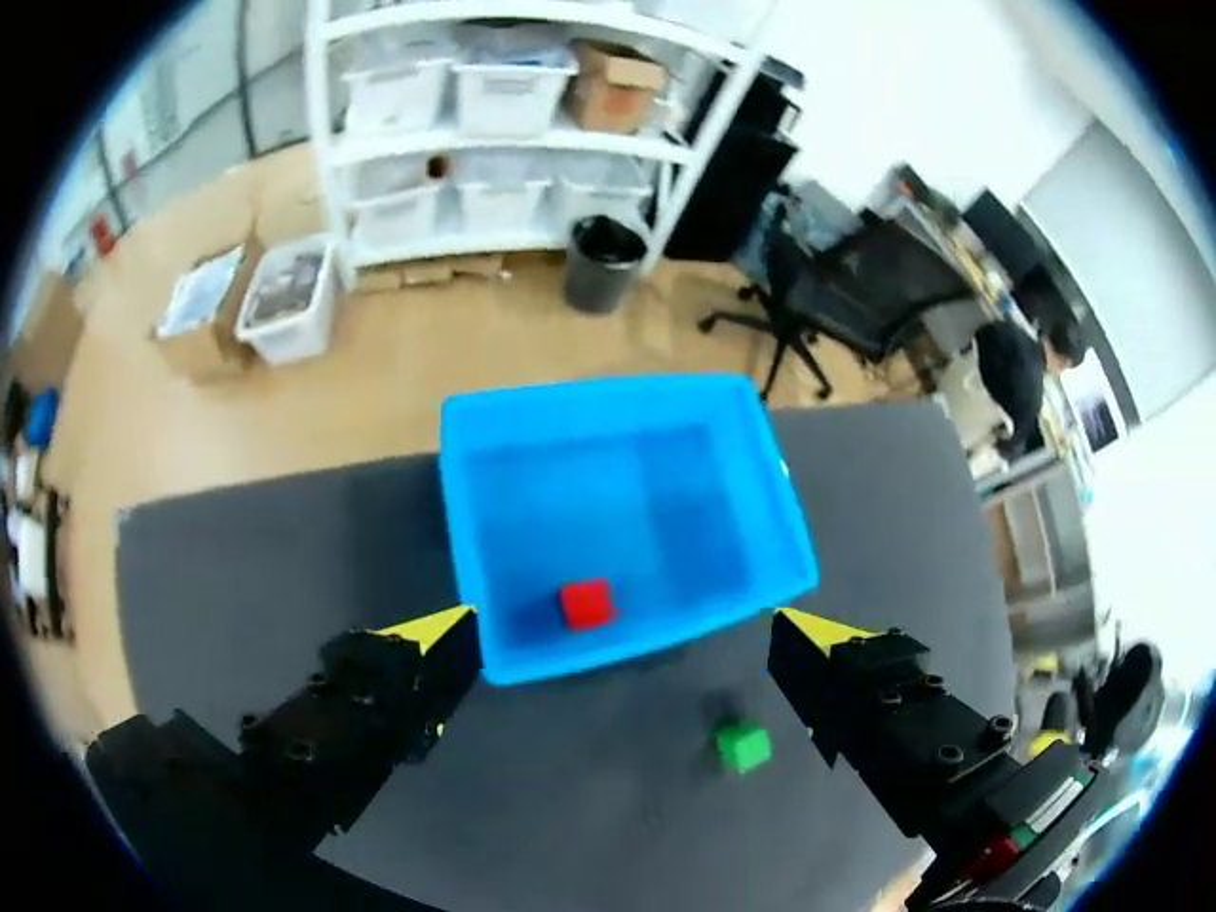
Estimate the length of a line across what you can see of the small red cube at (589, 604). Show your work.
True size ≈ 3.2 cm
Opposite edges: (562, 611), (610, 599)
Apparent size = sqrt((610 - 562)^2 + (611 - 599)^2) = 49 px
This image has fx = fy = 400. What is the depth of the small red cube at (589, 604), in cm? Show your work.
Depth = focal length * true size / apparent size = 400 * 3.2 / 49 = 26.1 cm
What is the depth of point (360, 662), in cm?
6.8
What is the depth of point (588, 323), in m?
1.288
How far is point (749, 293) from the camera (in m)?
1.575
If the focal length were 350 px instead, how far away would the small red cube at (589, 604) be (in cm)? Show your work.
Depth = focal length * true size / apparent size = 350 * 3.2 / 49 = 22.9 cm
